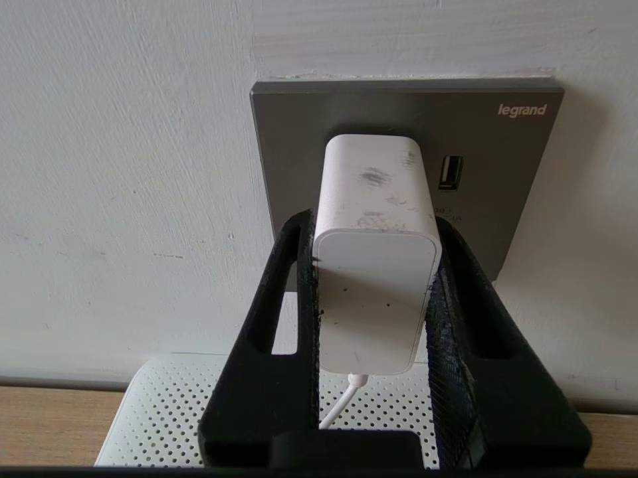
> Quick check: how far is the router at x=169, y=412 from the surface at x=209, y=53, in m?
About 0.184m.
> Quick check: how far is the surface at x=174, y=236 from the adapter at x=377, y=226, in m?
About 0.112m.
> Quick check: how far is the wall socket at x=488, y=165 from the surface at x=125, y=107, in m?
About 0.119m.
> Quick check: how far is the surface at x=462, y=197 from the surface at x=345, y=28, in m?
About 0.065m.
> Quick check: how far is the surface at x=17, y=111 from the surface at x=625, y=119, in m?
About 0.198m.
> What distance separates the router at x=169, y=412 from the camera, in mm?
About 229mm.
